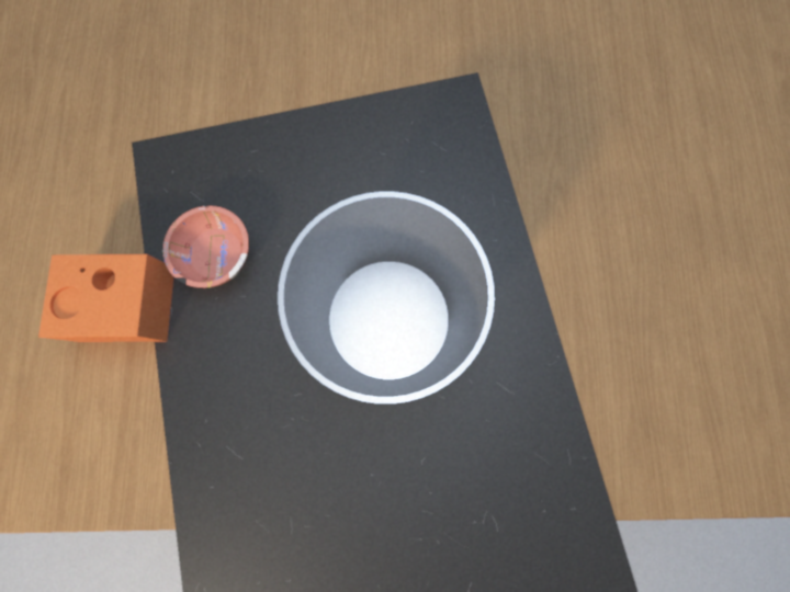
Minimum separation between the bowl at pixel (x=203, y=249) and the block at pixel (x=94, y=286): 0.6 cm
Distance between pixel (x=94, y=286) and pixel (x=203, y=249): 10.2 cm
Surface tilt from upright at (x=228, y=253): 90°
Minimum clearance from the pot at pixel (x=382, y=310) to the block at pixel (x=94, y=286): 15.4 cm
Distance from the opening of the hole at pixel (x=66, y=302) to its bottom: 0.4 cm
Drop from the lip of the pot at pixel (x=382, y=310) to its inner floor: 13.2 cm
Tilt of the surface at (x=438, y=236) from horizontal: 88°
